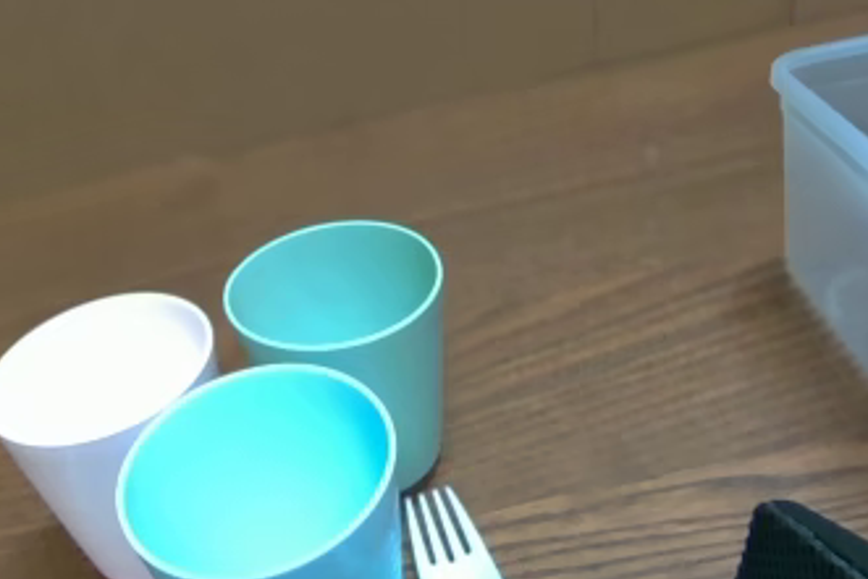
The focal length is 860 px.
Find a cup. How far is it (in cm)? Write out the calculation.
Location: (93, 373)
Edge pixels: (58, 520), (125, 294)
Size in the image = √((125 - 58)² + (520 - 294)²) = 236 px
Real size ≈ 7.8 cm
Distance from the camera = focal length × real size / size in the image = 860 × 7.8 / 236 = 28.4 cm
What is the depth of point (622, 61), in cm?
61.4
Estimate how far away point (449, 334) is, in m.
0.389
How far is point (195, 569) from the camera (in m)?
0.253
